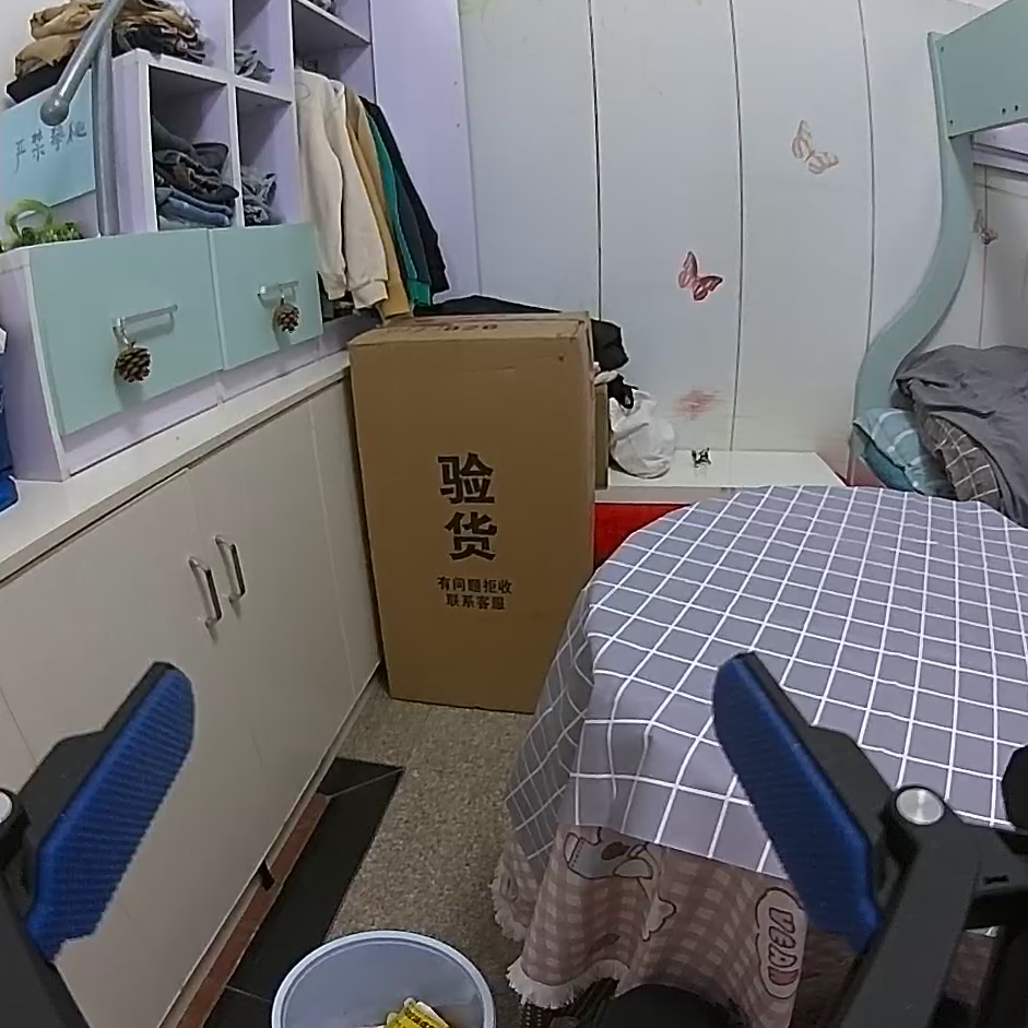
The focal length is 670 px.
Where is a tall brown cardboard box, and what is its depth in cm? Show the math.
Position in the image: (472, 413)
Edges: (367, 520), (593, 510)
Size in pixels = √((593 − 367)² + (520 − 510)²) = 226 px
True size ≈ 45.6 cm
Depth = focal length × true size ÷ size in pixels = 670 × 45.6 ÷ 226 = 135.2 cm
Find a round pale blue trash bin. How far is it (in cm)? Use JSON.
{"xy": [356, 980], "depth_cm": 67.8}
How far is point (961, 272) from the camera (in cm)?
146.0
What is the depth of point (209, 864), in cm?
83.8
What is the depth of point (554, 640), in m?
1.383
